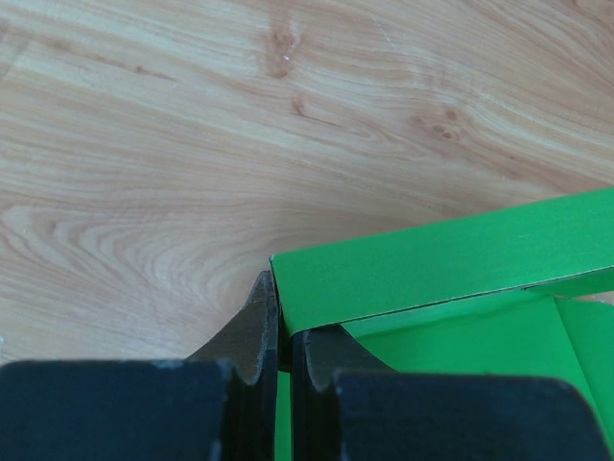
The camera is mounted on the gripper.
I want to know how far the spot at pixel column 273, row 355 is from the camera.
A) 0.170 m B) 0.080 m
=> B)
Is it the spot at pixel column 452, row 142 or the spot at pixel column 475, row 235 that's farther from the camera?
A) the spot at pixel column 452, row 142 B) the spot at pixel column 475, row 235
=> A)
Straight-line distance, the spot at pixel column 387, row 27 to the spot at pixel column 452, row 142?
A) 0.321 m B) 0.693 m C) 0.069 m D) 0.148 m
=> C)
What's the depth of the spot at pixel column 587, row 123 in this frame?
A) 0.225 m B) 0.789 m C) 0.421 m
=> A)
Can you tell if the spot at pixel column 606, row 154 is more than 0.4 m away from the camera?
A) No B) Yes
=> A)
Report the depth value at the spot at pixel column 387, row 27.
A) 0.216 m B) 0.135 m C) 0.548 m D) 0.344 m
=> A)
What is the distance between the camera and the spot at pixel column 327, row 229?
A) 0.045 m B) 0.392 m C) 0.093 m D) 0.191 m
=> D)
